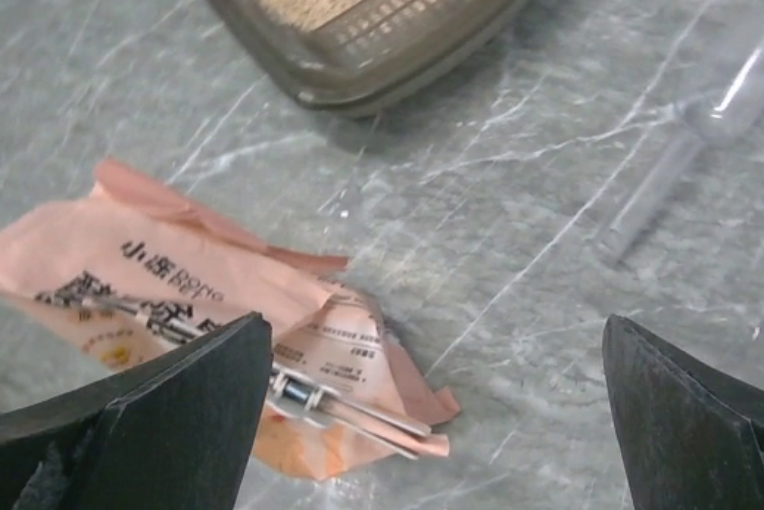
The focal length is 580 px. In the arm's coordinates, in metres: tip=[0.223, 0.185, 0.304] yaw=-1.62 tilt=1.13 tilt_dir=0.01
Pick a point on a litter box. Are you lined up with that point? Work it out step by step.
Litter box: at (351, 65)
Where the gripper would land if lowered straight down: (503, 377)
Error right in the picture ≈ -0.104 m
Error up in the picture ≈ 0.220 m
Picture right, in the arm's axes = (cos(yaw), sin(yaw)) = (cos(-1.62), sin(-1.62)) = (-0.049, -0.999)
Picture up, in the arm's axes = (-sin(yaw), cos(yaw)) = (0.999, -0.049)
Move = error right × picture right + error up × picture up = -0.104 × (-0.049, -0.999) + 0.220 × (0.999, -0.049) = (0.225, 0.093) m
New position = tip + move = (0.223, 0.185) + (0.225, 0.093) = (0.448, 0.278) m
Distance to move = √(0.225² + 0.093²) = 0.243 m
Lined up (within 0.02 m)? 0.243 ≥ 0.02, so no
